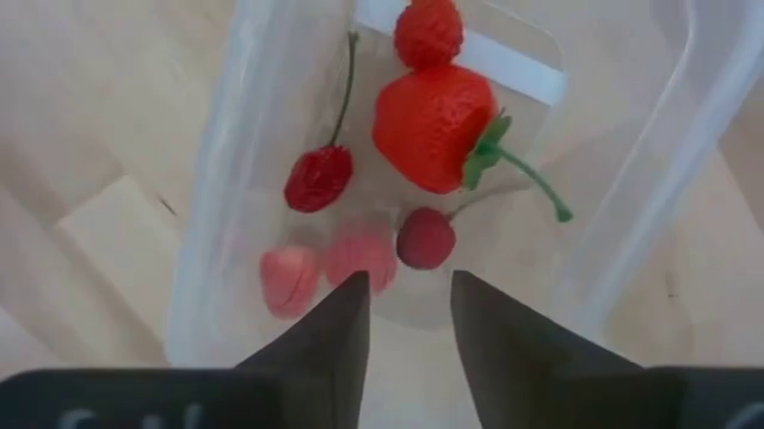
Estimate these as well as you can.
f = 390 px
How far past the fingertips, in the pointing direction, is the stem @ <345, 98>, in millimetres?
59 mm along the approach axis.
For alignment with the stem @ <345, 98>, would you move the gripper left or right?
Should be left.
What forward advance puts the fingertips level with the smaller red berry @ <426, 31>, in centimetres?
3.9 cm from the fingertips.
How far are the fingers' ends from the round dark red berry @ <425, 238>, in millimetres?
I'd put it at 43 mm.
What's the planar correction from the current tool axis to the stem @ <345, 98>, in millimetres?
The sideways and vertical offset from the gripper's axis to the stem @ <345, 98> is 24 mm to the left and 46 mm up.
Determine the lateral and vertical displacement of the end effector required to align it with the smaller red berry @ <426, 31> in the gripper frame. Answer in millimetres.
Move the gripper 4 mm to the right and 68 mm up.
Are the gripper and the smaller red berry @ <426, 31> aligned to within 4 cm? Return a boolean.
False
